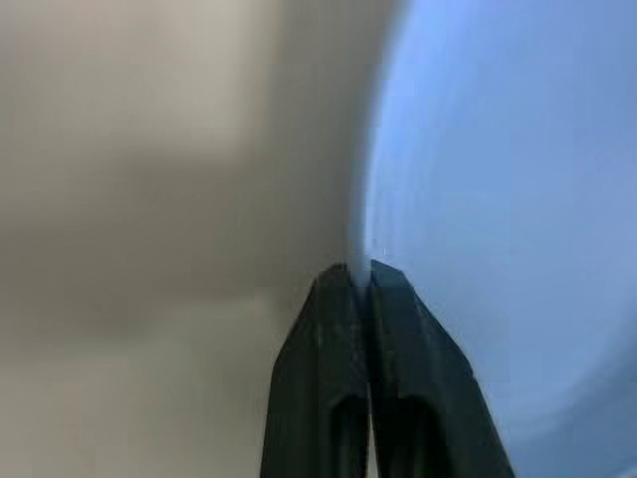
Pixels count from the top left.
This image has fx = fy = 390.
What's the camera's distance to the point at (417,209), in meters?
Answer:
0.100
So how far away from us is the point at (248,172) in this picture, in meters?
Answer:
0.091
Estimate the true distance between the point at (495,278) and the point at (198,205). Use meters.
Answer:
0.086
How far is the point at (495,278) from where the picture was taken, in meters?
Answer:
0.116
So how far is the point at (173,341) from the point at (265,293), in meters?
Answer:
0.025
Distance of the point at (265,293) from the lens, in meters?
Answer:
0.097
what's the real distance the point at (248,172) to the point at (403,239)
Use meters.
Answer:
0.042
